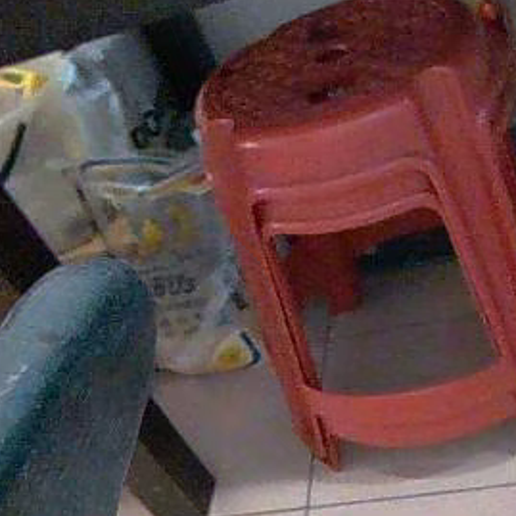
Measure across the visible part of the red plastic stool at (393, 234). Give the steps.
Actual span ≈ 50.2 cm
Edge pixels: (330, 7), (451, 438)
Apparent span = √((451 − 330)² + (438 − 7)²) = 448 px
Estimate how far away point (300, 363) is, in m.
0.88
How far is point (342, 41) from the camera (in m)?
0.82
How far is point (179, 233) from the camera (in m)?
1.00
